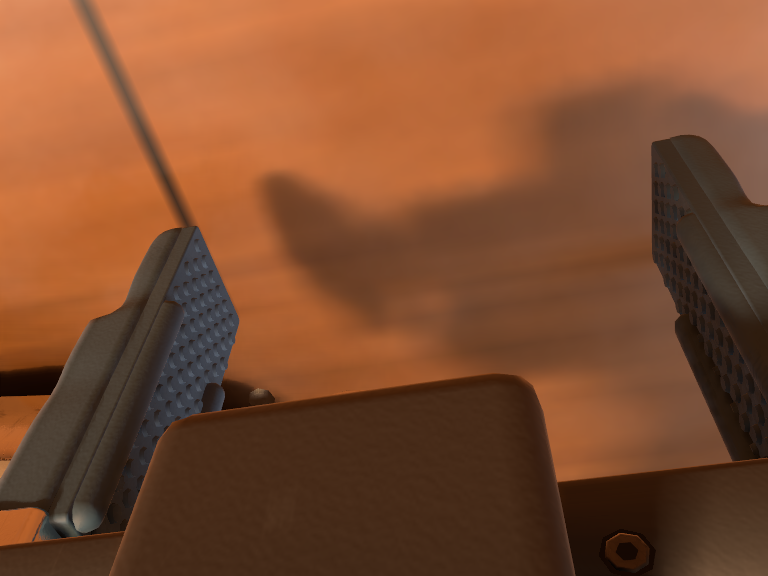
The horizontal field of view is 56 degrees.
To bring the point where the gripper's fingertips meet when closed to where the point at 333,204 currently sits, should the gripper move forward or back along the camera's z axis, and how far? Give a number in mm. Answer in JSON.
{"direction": "forward", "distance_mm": 46}

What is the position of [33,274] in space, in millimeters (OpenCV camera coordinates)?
(-109, -4, 224)

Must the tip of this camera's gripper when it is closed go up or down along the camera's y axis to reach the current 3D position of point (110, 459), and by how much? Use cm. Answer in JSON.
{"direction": "down", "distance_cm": 3.6}

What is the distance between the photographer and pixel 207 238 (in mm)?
213

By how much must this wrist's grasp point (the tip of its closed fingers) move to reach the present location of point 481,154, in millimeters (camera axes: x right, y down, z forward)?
(17, -25, 35)

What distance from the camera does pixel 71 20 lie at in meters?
0.174

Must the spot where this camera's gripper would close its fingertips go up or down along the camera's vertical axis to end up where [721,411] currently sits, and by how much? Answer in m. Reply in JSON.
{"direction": "down", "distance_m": 0.030}

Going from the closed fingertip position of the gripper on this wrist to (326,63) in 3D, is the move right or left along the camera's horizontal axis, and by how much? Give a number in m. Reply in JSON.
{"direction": "left", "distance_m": 0.023}

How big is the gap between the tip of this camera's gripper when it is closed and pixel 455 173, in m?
0.045

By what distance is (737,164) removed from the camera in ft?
0.630

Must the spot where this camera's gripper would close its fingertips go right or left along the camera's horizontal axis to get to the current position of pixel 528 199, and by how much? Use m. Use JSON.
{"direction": "right", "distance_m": 0.031}

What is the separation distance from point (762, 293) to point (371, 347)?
5.87 inches

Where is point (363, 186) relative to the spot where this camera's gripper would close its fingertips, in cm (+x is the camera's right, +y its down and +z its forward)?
(-1.5, -1.7, 4.2)

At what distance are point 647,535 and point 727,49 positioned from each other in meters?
0.146

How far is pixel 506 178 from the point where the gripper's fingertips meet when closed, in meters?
0.050

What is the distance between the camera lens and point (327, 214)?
0.677 ft

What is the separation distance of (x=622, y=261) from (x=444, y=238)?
53 millimetres

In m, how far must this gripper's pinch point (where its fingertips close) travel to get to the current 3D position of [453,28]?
0.054

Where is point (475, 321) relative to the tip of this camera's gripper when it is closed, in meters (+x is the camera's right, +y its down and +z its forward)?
(0.020, 0.021, 0.072)

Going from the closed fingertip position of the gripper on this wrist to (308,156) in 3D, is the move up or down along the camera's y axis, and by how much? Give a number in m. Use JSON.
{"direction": "up", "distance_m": 0.025}
